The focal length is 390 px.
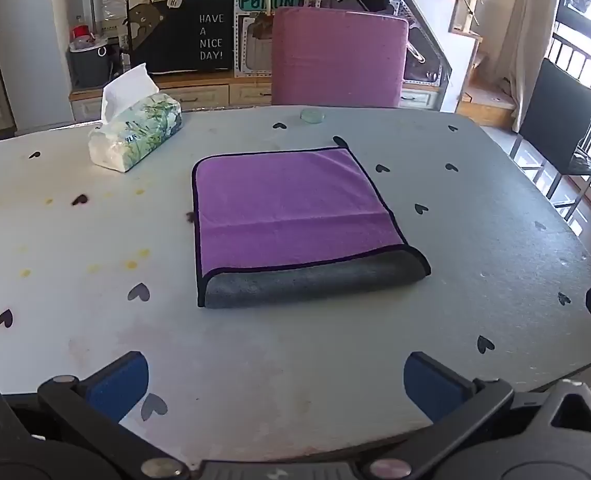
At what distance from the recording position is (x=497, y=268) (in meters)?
0.535

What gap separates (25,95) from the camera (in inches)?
72.07

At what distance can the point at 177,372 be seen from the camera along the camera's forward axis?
1.237 ft

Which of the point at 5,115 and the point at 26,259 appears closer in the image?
the point at 26,259

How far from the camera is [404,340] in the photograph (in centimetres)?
43.4

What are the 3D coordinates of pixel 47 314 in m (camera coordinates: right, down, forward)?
(-0.306, 0.088, 0.403)

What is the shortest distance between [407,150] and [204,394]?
1.967ft

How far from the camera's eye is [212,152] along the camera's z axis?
0.671m

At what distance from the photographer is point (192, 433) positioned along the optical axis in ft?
1.094

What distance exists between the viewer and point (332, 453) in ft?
1.096

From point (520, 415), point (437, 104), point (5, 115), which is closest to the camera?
point (520, 415)

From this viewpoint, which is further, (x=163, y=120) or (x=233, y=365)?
(x=163, y=120)

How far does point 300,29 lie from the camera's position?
1.777 meters

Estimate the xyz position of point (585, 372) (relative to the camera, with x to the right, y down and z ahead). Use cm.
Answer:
(41.8, 17.9, 41.3)

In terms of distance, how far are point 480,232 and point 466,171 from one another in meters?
0.185

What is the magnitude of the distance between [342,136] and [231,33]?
1.633 meters

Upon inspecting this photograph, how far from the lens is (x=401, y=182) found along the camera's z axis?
2.167 feet

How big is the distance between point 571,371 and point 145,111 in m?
0.791

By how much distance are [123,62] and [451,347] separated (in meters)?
2.375

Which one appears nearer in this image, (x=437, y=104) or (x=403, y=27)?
(x=403, y=27)

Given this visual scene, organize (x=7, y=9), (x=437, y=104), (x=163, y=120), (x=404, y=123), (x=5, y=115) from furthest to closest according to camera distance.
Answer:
(x=437, y=104) > (x=5, y=115) > (x=7, y=9) > (x=404, y=123) > (x=163, y=120)

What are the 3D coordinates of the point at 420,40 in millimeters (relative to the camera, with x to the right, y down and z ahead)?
(800, -1268, 2134)

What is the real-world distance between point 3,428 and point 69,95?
2.468 meters
